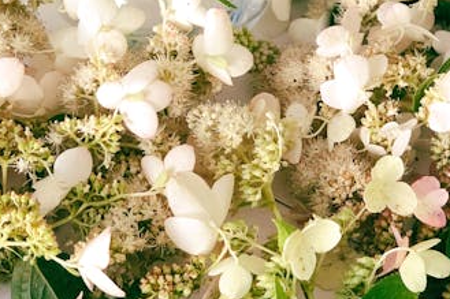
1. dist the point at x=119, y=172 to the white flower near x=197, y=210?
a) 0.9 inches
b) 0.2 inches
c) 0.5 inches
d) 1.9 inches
d
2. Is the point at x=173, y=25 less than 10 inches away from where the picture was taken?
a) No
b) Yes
a
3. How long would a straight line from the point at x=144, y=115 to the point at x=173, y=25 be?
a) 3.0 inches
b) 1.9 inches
b
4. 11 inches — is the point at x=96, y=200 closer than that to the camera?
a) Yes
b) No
b
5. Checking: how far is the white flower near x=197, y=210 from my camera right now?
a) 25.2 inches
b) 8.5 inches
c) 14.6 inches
a
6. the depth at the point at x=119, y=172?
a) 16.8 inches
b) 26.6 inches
b
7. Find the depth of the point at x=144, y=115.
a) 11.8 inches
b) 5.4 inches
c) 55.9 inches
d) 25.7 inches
d
